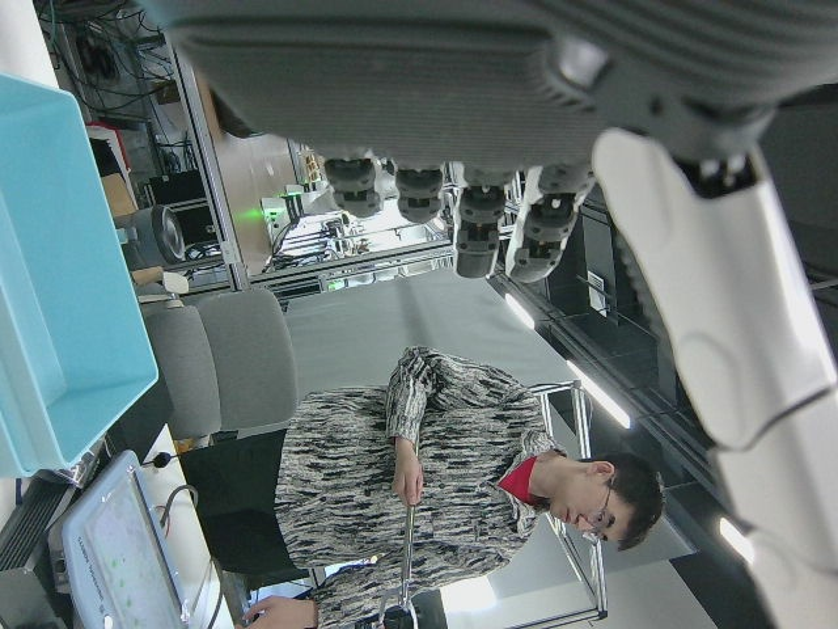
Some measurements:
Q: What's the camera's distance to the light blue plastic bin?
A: 679 mm
